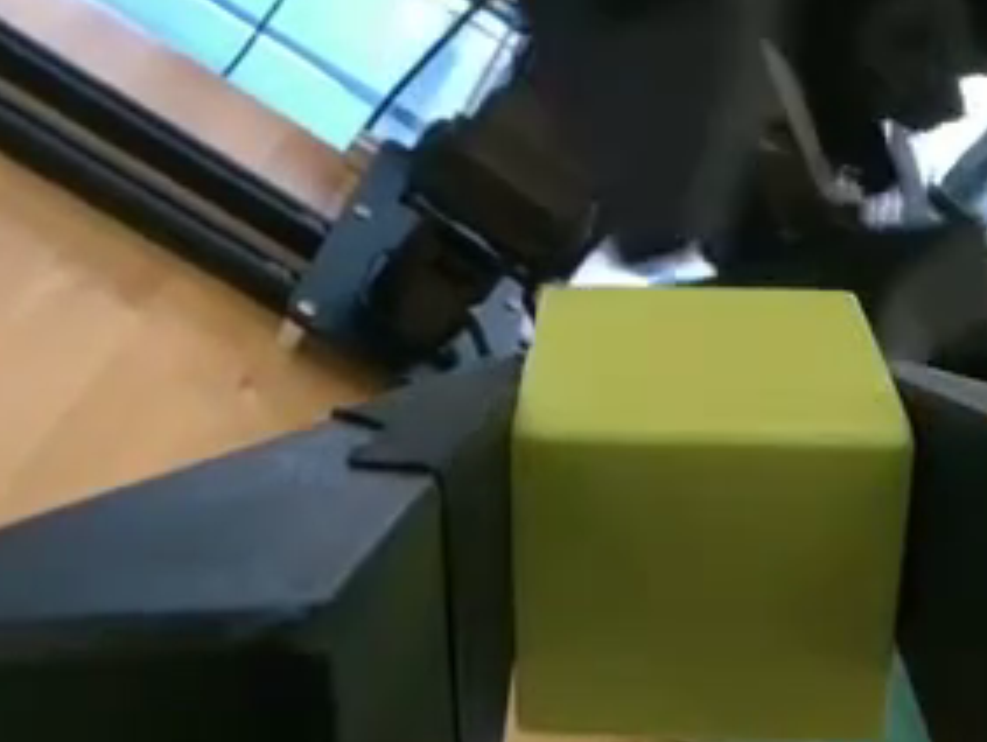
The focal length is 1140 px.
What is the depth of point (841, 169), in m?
0.22
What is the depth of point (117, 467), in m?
0.47
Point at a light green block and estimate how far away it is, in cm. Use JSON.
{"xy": [705, 509], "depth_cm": 8.8}
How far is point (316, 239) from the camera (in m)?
0.63
